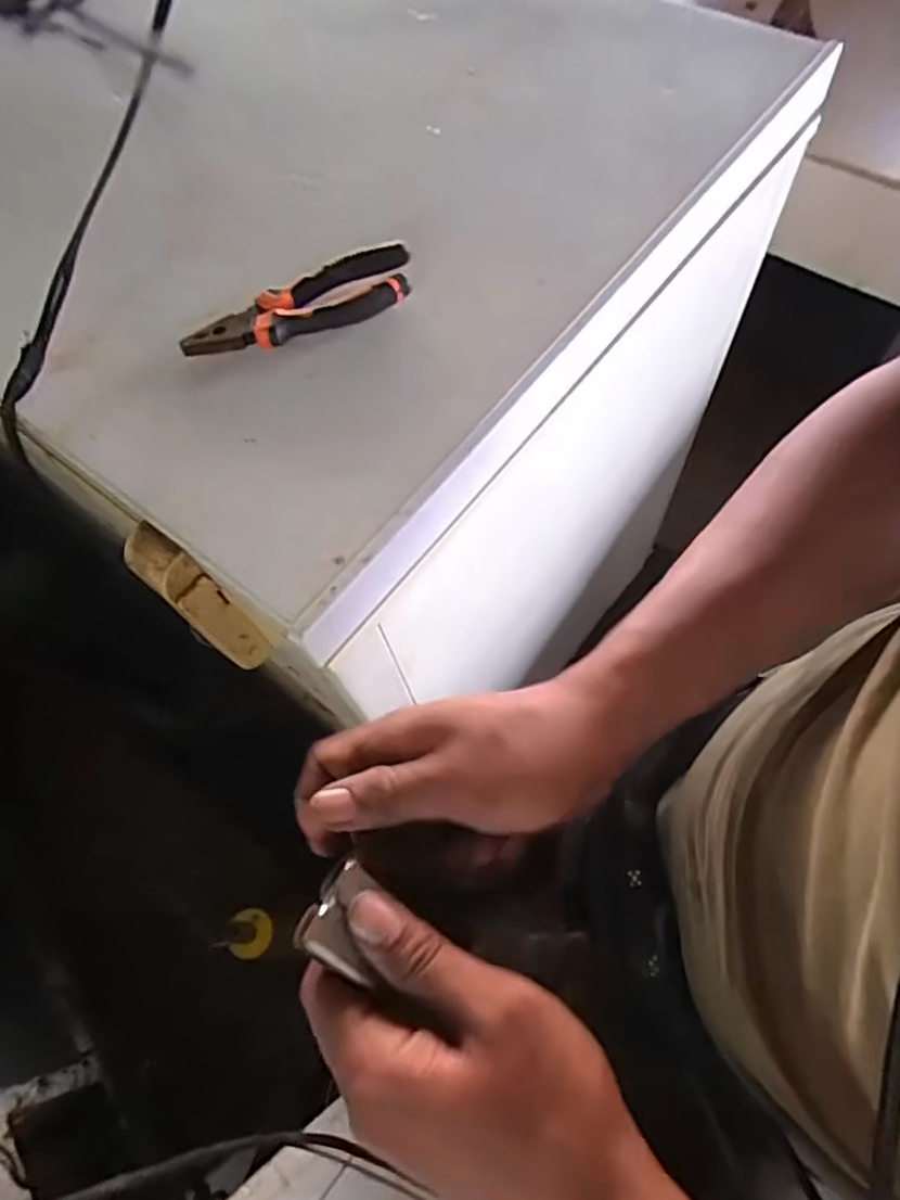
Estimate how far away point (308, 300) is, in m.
0.431
